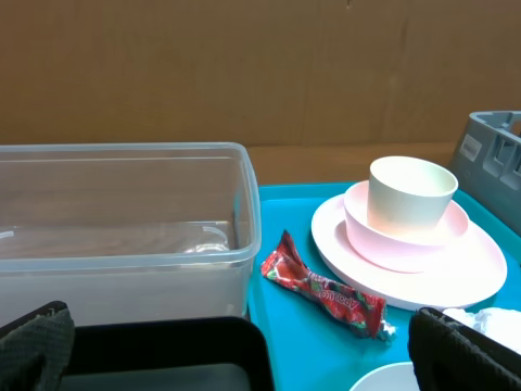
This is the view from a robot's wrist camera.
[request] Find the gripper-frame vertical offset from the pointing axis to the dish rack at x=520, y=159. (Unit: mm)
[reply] down: 62 millimetres
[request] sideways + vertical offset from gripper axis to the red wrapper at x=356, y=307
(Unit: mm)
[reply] right: 88 millimetres / down: 124 millimetres
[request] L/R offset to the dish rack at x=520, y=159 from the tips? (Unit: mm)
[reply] right: 311 millimetres
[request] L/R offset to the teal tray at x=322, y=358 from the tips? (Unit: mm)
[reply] right: 60 millimetres
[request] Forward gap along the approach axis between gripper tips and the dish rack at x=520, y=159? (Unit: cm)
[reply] 30.1 centimetres
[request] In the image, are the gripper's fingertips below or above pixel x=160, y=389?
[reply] above
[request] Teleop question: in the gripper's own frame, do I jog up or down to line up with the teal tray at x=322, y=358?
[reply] down
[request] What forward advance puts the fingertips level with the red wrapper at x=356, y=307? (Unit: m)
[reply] 0.136 metres
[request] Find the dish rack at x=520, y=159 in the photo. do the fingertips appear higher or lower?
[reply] lower
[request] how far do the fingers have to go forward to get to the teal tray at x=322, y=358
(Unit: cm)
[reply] 11.3 centimetres
